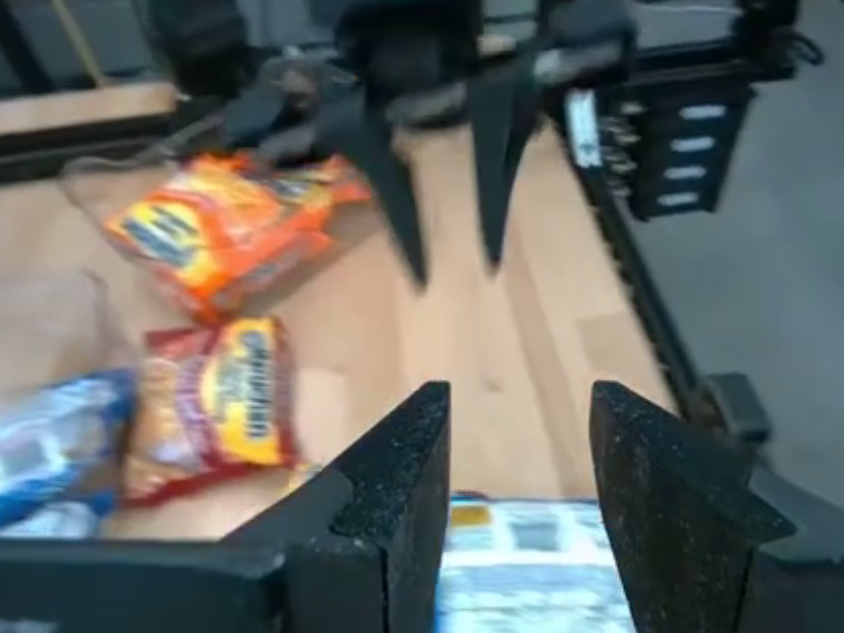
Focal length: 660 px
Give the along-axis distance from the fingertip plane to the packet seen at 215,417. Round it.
Looks like 29 cm.
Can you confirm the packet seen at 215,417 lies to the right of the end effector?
no
